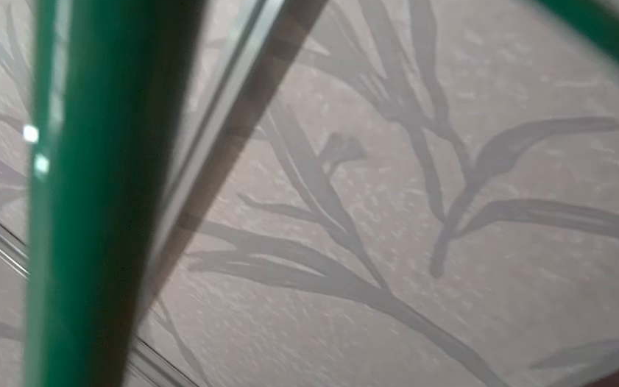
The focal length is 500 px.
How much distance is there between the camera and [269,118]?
486 mm

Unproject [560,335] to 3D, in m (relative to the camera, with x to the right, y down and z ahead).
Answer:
(0.215, 0.117, 0.504)

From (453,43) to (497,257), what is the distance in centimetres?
18.9

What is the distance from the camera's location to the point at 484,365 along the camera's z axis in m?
0.555

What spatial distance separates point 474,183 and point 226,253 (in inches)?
11.57

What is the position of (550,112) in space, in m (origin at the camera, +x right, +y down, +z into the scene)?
(0.170, -0.056, 0.409)

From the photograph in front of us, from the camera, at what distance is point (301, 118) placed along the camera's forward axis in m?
0.476

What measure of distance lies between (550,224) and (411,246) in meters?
0.115

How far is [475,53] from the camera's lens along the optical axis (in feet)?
1.316

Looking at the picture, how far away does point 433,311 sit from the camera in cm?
54.3

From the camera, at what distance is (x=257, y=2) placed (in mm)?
384

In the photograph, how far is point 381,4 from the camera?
401mm

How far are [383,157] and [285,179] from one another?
0.337 feet

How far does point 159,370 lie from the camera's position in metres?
0.773

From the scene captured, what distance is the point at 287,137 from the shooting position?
1.612 feet

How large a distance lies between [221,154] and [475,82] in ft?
0.826

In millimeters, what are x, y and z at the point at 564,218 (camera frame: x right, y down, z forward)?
(194, 18, 447)
